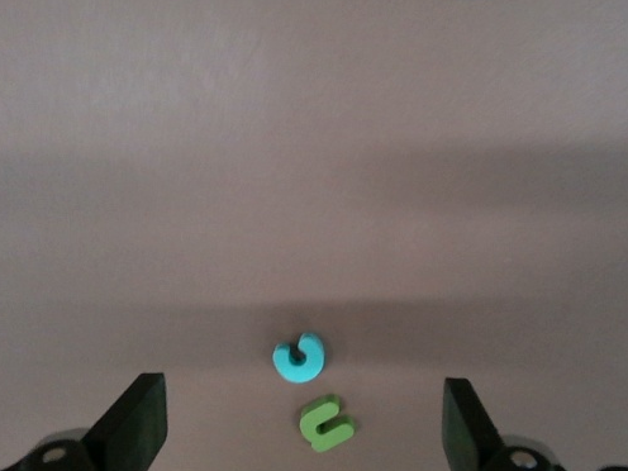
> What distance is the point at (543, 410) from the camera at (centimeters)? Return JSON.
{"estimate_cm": 26.0}
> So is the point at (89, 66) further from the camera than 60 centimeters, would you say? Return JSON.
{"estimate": false}
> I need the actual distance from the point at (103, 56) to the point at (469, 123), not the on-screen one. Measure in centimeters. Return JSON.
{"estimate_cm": 17.9}
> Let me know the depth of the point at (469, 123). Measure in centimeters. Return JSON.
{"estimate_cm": 22.9}
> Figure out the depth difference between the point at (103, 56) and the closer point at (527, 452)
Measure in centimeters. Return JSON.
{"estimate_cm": 13.0}
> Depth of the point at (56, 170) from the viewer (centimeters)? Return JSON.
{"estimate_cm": 25.2}
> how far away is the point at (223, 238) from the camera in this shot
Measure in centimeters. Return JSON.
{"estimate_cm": 25.3}
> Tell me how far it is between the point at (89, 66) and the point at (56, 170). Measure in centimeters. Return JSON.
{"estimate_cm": 5.5}
